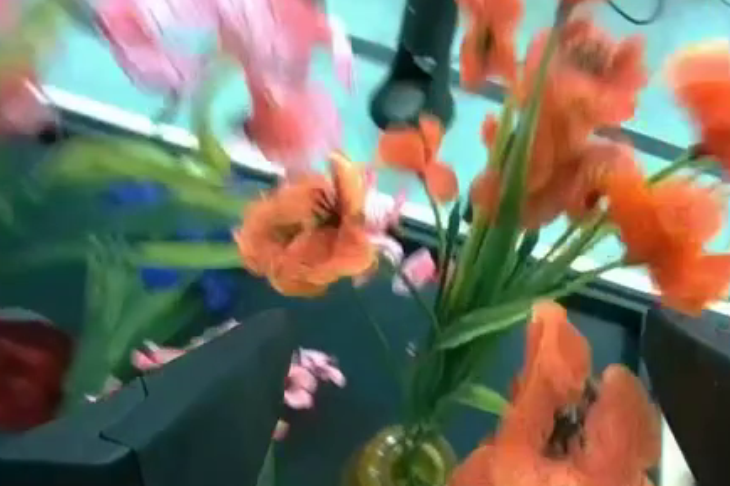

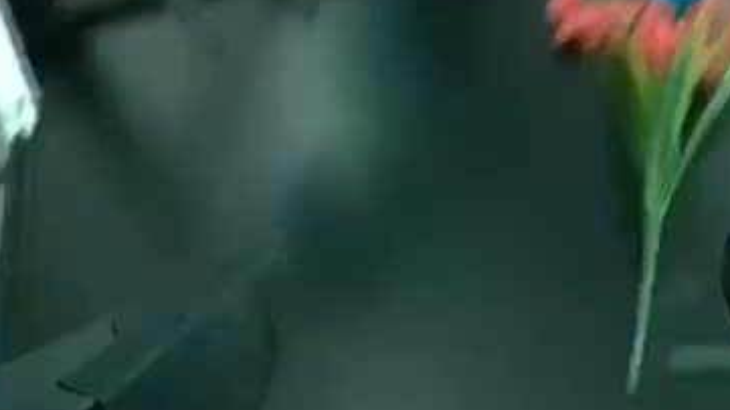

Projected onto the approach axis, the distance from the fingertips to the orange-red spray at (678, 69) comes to 34.5 cm.
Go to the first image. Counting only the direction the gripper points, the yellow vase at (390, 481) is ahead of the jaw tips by 12.0 cm.
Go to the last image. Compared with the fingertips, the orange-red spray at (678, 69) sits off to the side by 13.8 cm to the right.
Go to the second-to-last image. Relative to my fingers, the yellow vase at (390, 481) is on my left.
